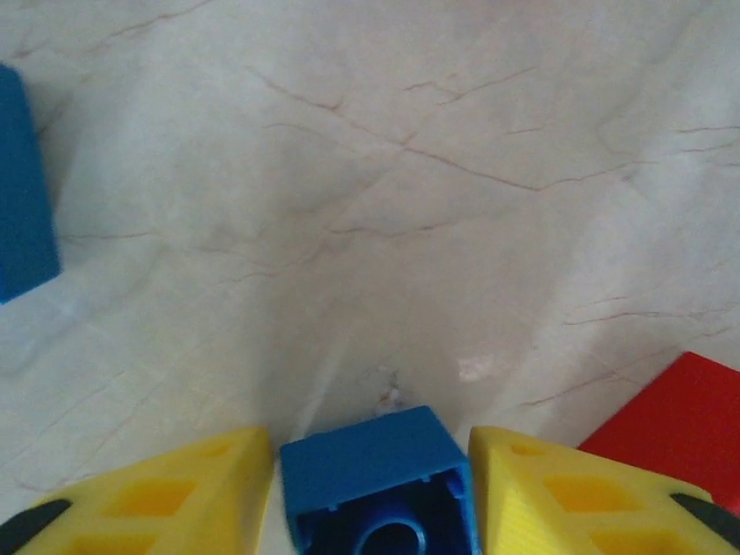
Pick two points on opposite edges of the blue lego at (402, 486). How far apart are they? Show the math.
Actual size ≈ 3.2 cm
Edge pixels: (283, 501), (470, 478)
Size in pixels = √((470 − 283)² + (501 − 478)²) = 188 px
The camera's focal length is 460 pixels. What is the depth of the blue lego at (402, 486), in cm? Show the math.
Depth = focal length × actual size ÷ size in pixels = 460 × 3.2 ÷ 188 = 7.8 cm
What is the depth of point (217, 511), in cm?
6.2
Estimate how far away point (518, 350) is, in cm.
10.2
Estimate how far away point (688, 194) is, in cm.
10.3
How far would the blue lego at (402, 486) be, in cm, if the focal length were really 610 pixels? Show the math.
Depth = focal length × actual size ÷ size in pixels = 610 × 3.2 ÷ 188 = 10.4 cm
